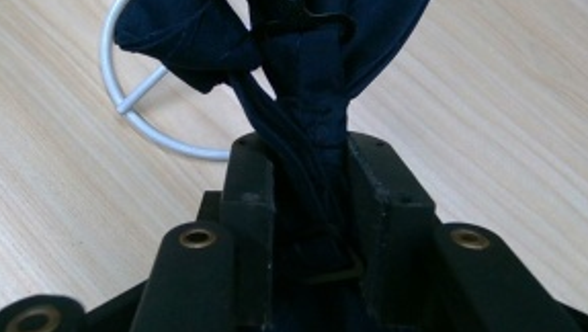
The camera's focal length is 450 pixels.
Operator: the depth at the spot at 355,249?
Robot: Around 9 centimeters.
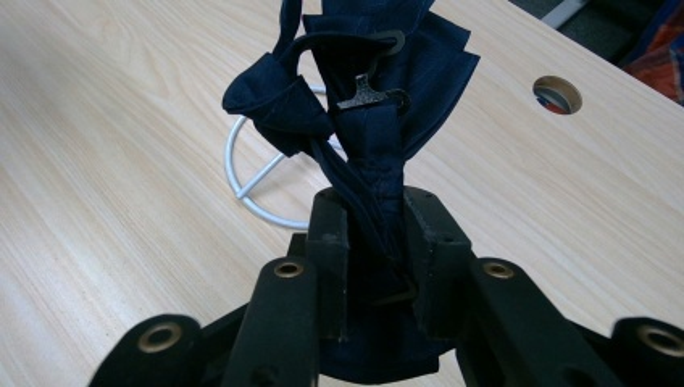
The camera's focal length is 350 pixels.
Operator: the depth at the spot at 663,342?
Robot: Around 6 centimeters.
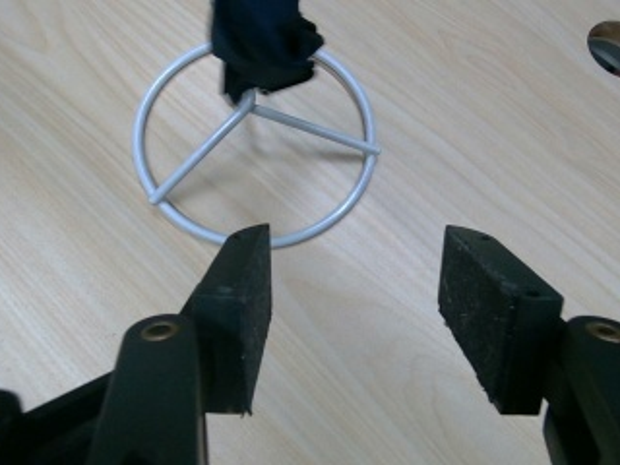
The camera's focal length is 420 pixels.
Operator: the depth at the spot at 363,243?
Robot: Around 23 centimeters.
